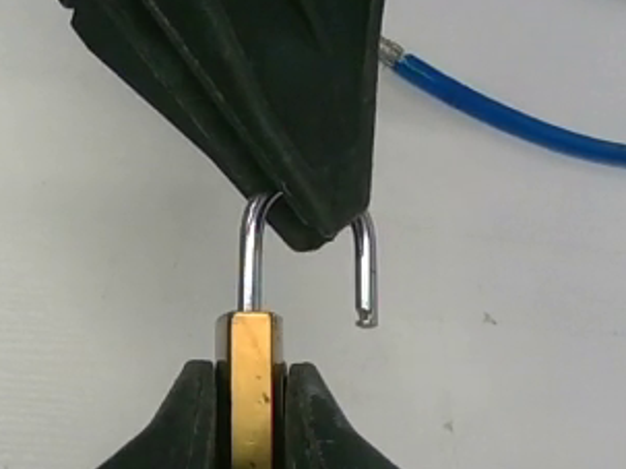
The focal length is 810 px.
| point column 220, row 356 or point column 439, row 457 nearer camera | point column 220, row 356 |
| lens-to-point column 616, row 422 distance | 400 mm |
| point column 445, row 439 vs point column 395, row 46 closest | point column 445, row 439 |
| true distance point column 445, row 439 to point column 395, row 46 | 208 mm |
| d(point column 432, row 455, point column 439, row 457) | 3 mm |
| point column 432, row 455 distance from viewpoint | 356 mm |
